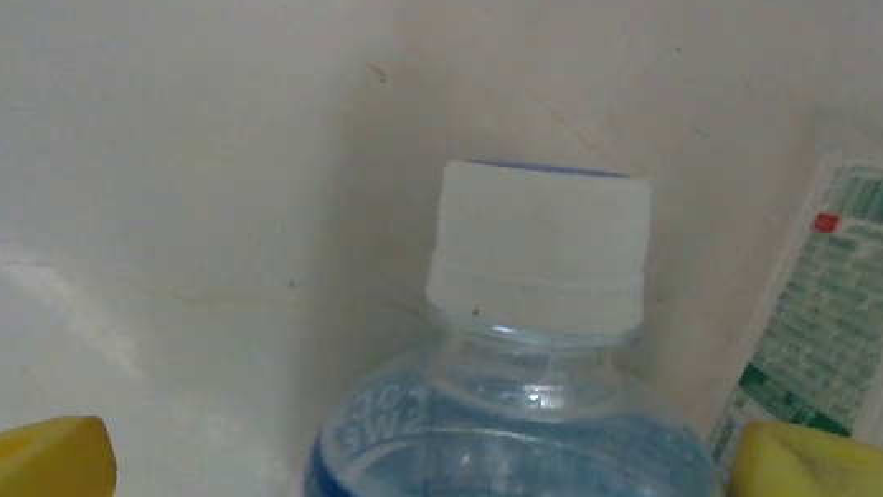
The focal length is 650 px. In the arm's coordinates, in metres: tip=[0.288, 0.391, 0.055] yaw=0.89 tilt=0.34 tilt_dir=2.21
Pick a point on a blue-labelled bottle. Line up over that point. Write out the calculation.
Blue-labelled bottle: pixel (497, 474)
Spot straight below the gripper: (425, 451)
Offset right in the image ~ 0.009 m
Offset up in the image ~ 0.002 m
Image right, in the arm's axes = (cos(yaw), sin(yaw)) = (cos(0.89), sin(0.89)) = (0.629, 0.777)
Image up, in the arm's axes = (-sin(yaw), cos(yaw)) = (-0.777, 0.629)
Move = offset right * image right + offset up * image up = 0.009 * (0.629, 0.777) + 0.002 * (-0.777, 0.629) = (0.004, 0.008) m
Goal = tip + move = (0.288, 0.391) + (0.004, 0.008) = (0.292, 0.399) m
Distance to move = sqrt(0.004**2 + 0.008**2) = 0.009 m
Lined up already (within 0.02 m)? 0.009 < 0.02, so yes
